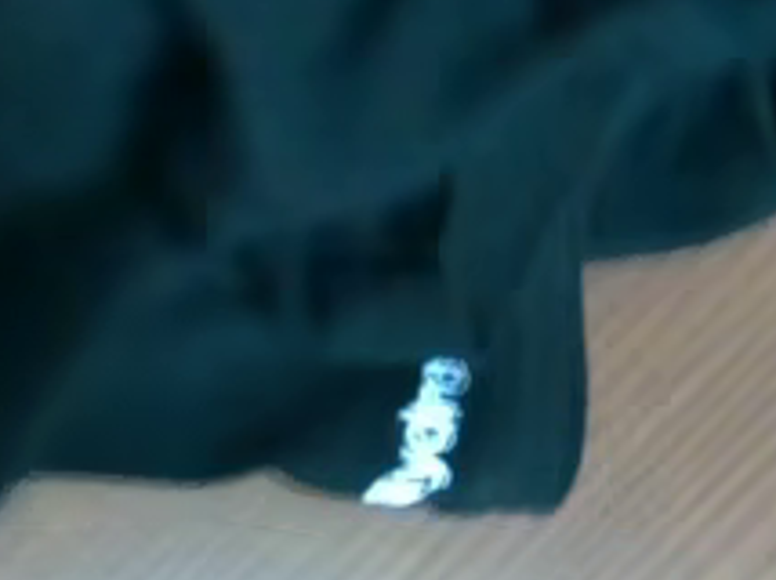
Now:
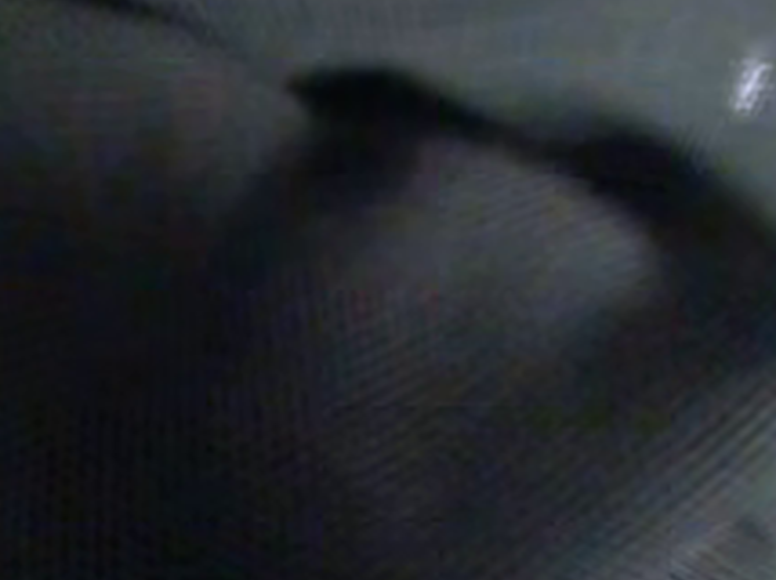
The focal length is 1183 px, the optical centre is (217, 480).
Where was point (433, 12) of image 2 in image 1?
out of view
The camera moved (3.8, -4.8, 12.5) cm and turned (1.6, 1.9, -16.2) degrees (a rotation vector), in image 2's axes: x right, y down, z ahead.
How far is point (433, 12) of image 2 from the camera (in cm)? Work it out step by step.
Match in image 1: out of view, so can't triangulate
Estimated depth ≈ 9.9 cm
